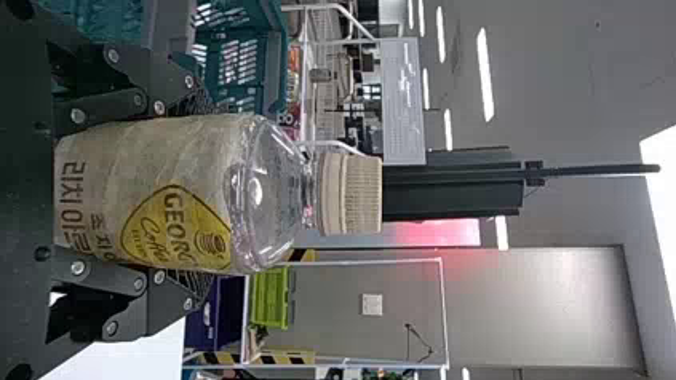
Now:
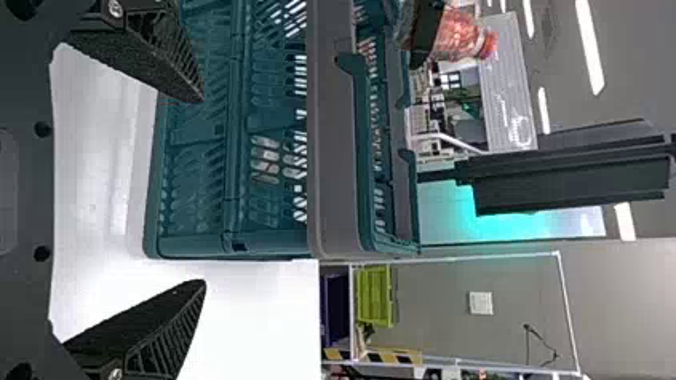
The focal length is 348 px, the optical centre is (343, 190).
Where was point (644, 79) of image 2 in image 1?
[521, 113]
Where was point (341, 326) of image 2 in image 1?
[232, 329]
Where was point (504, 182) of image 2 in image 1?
[393, 193]
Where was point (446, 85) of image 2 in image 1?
[368, 96]
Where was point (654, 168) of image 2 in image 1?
[511, 189]
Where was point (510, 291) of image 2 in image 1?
[398, 293]
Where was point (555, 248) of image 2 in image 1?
[437, 255]
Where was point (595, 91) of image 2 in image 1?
[487, 119]
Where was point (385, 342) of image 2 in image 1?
[281, 343]
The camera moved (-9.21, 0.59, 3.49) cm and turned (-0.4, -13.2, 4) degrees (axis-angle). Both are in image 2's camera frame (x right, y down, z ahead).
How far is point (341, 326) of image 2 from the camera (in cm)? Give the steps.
Match in image 1: (232, 329)
Lens distortion: small
With the camera's turn undone = (232, 329) rotated by (0.4, 13.2, -4) degrees = (325, 325)
Parallax in x = 325 - 341 = -16 px
Pixels from centre = 325 - 343 = -18 px
Depth = (focal length · move right - pixels from centre · move ahead) / parallax = (348 · (-9.21) - (-18) · 3.49) / (-16) = (-3205.08 - (-62.82)) / (-16) = -3142.26 / (-16) = 196.4 cm
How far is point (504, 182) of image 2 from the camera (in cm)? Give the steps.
Match in image 1: (393, 193)
Lens distortion: small
With the camera's turn undone = (393, 193) rotated by (0.4, 13.2, -4) degrees = (479, 184)
Parallax in x = 479 - 504 = -25 px
Pixels from centre = 479 - 343 = 136 px
Depth = (focal length · move right - pixels from centre · move ahead) / parallax = (348 · (-9.21) - 136 · 3.49) / (-25) = (-3205.08 - 474.64) / (-25) = -3679.72 / (-25) = 147.2 cm
